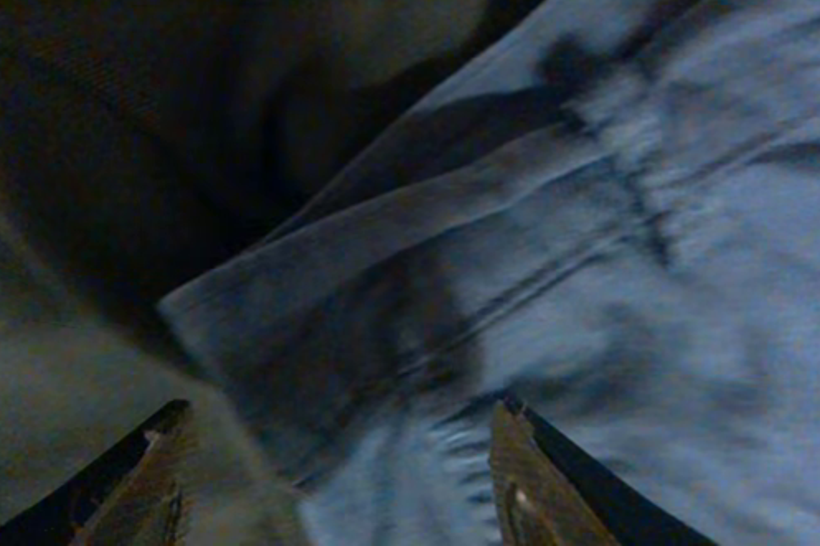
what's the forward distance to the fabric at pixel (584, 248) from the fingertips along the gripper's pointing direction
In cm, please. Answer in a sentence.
For the fingertips to be even with the fabric at pixel (584, 248), the arm must advance 2.5 cm.
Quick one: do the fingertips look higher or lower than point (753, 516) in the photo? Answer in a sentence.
In the photo, the fingertips appear higher than point (753, 516).
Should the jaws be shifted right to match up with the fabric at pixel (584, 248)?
yep
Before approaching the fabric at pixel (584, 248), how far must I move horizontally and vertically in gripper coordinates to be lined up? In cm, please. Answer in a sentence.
To line the gripper up with the fabric at pixel (584, 248) in its own frame, it should move 4.9 cm right and 2.7 cm up.
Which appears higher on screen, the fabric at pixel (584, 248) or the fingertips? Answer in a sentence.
In the picture, the fabric at pixel (584, 248) appears higher than the fingertips.
